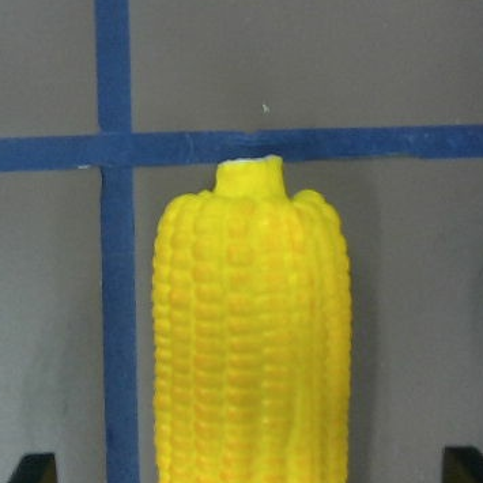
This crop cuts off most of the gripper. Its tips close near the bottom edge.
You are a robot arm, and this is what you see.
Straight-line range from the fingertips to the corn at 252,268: 0.052 m.
